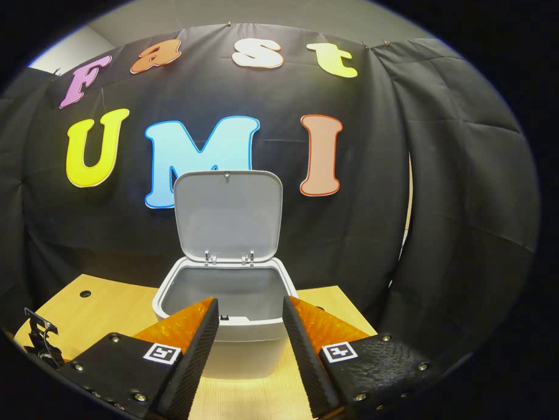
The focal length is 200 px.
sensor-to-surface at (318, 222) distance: 64.9 centimetres
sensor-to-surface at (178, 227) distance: 32.7 centimetres
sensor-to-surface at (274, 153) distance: 55.6 centimetres
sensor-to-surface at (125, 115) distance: 41.2 centimetres
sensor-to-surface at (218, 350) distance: 20.4 centimetres
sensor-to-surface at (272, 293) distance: 38.3 centimetres
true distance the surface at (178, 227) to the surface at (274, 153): 36.6 centimetres
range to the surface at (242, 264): 36.7 centimetres
